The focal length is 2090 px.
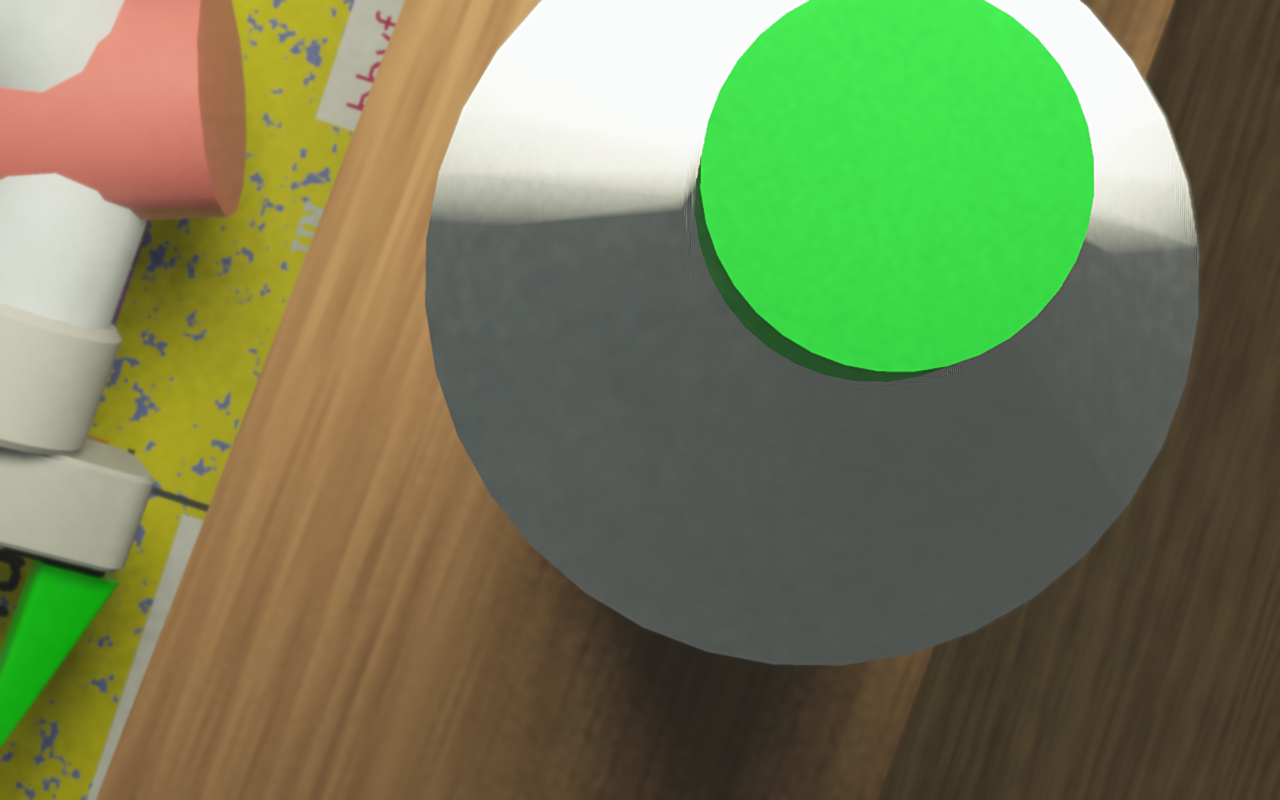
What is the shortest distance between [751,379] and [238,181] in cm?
55.3

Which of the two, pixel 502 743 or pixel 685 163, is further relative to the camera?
pixel 502 743

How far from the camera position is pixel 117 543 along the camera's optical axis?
2.325 feet

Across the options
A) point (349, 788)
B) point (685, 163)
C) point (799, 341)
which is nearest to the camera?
point (799, 341)

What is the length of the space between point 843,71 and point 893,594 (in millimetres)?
77

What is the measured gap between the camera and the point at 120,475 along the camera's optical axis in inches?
27.71

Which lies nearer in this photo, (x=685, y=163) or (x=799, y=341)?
(x=799, y=341)

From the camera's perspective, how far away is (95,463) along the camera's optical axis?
702 millimetres

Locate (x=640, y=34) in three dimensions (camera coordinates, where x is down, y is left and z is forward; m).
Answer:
(-0.037, 0.000, 0.210)

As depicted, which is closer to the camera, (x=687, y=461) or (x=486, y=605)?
(x=687, y=461)

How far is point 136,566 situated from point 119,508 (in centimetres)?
14.9

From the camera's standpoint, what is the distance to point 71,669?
2.779 ft

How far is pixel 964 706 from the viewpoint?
1.621m

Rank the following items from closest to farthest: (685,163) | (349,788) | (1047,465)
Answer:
(685,163) → (1047,465) → (349,788)

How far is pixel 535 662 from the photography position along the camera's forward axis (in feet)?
1.532

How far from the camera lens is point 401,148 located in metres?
0.472

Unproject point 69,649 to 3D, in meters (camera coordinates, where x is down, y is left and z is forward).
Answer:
(0.086, 0.198, 0.725)

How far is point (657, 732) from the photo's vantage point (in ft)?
1.530

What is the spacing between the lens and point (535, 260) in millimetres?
211

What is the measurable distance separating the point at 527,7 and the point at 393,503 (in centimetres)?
11.6

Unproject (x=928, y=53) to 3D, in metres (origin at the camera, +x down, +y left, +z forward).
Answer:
(-0.026, -0.022, 0.159)

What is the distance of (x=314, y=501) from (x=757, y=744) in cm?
11.3

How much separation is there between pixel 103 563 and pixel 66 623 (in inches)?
1.22
